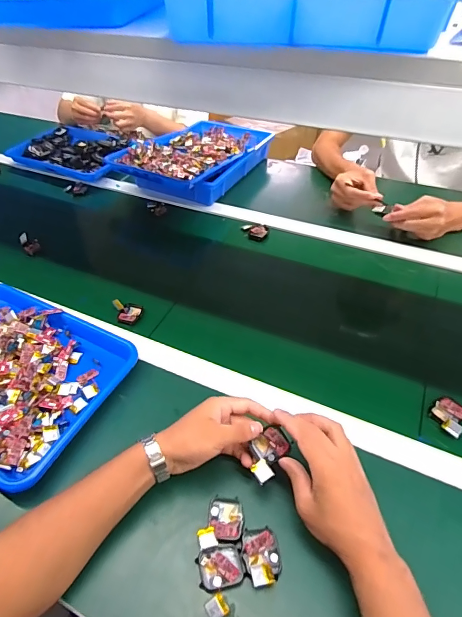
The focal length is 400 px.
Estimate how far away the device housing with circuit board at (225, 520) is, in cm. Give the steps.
Edge pixels: (225, 498), (225, 542)
Actual size ≈ 5.1 cm
Size in pixels = 542 - 498 = 44 px
Depth = focal length × actual size / size in pixels = 400 × 5.1 / 44 = 46.4 cm
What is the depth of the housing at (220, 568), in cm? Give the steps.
Edge pixels: (199, 573), (242, 562)
Actual size ≈ 4.7 cm
Size in pixels = √((242 - 199)² + (573 - 562)²) = 44 px
Depth = focal length × actual size / size in pixels = 400 × 4.7 / 44 = 42.7 cm
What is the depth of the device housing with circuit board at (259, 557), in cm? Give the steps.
Edge pixels: (256, 529), (267, 587)
Actual size ≈ 6.2 cm
Size in pixels = √((267 - 256)² + (587 - 529)²) = 59 px
Depth = focal length × actual size / size in pixels = 400 × 6.2 / 59 = 42.0 cm
